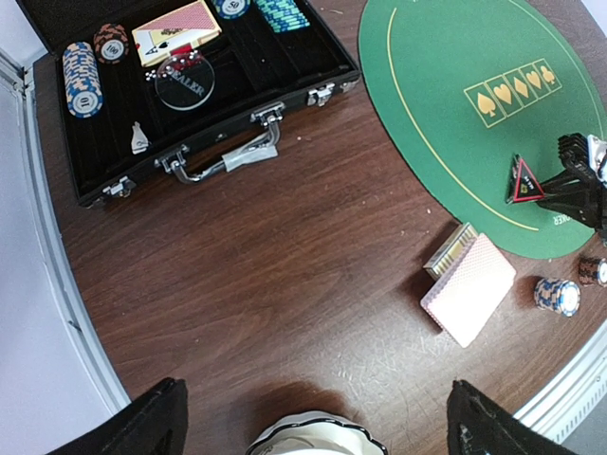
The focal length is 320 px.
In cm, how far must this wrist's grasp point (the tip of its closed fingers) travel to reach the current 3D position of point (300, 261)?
20.7

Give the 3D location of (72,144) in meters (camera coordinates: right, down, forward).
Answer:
(-0.237, -0.092, 0.247)

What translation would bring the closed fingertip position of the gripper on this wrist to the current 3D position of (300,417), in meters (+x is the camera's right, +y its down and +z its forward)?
(-0.012, 0.112, 0.168)

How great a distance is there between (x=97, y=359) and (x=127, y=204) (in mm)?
177

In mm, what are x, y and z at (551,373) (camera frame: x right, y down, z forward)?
(323, 185, 320)

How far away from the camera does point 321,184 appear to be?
0.307 m

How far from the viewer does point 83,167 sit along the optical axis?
0.825 feet

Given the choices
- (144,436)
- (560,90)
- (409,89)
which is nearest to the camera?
(144,436)

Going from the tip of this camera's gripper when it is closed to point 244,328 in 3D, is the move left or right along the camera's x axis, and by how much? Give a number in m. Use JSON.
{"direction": "left", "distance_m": 0.064}

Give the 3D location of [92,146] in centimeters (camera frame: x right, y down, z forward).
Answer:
(-22.6, -9.3, 26.7)

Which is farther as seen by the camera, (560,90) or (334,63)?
(560,90)

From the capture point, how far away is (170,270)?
28.2 cm

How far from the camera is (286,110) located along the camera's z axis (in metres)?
0.289

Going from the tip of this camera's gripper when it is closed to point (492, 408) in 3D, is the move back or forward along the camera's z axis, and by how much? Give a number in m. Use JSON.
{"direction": "back", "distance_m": 0.023}

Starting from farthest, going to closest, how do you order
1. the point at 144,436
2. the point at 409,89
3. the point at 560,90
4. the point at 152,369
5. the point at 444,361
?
the point at 560,90, the point at 409,89, the point at 444,361, the point at 152,369, the point at 144,436

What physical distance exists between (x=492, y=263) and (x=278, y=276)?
21.1cm

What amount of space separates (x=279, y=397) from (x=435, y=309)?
17.0cm

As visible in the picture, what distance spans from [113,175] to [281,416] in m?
0.276

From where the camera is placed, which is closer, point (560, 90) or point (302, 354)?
point (302, 354)

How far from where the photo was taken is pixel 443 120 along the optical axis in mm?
329

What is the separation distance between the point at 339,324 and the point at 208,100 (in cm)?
25.4

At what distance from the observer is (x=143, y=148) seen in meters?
0.272

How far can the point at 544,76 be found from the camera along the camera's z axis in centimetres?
36.7

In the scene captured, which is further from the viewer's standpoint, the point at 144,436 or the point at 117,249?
the point at 117,249

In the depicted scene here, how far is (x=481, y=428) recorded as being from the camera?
69 millimetres

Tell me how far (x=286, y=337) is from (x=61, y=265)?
0.862 ft

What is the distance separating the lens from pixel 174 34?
0.898 feet
